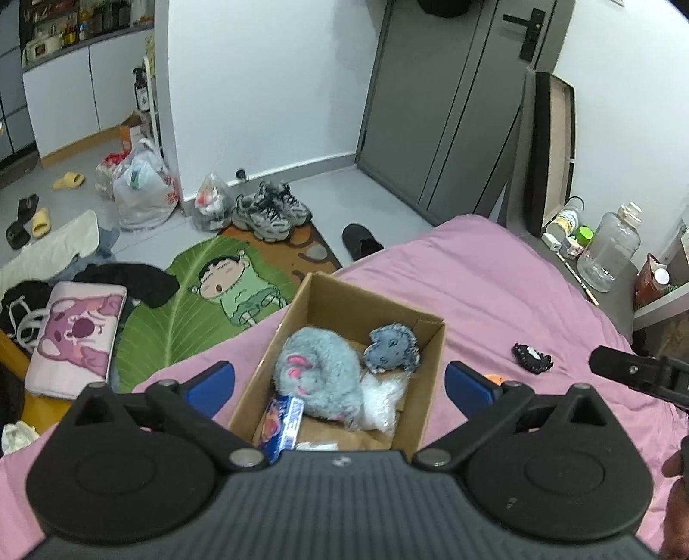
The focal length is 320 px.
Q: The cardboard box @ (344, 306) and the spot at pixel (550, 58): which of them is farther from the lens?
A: spot at pixel (550, 58)
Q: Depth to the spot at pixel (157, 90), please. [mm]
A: 877
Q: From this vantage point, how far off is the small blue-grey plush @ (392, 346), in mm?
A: 334
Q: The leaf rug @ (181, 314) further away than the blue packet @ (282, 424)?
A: Yes.
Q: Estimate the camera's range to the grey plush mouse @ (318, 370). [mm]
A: 297
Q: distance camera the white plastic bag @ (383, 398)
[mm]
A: 294
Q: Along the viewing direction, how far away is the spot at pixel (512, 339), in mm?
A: 415
